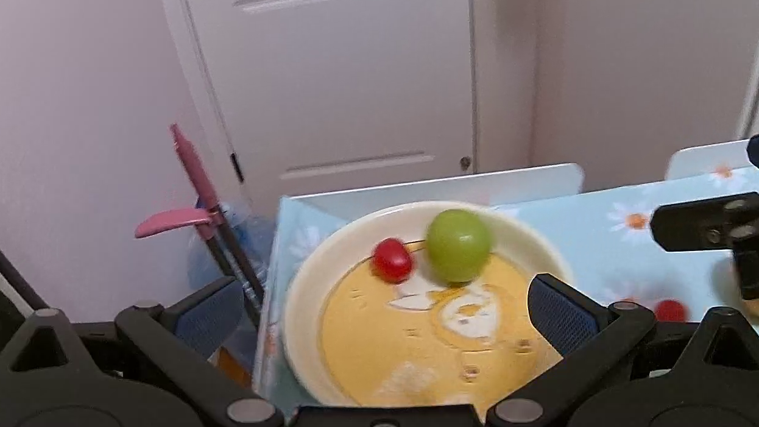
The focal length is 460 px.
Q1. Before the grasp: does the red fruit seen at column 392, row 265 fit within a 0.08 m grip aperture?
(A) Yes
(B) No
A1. A

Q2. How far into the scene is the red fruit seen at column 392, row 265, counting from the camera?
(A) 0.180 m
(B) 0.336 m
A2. B

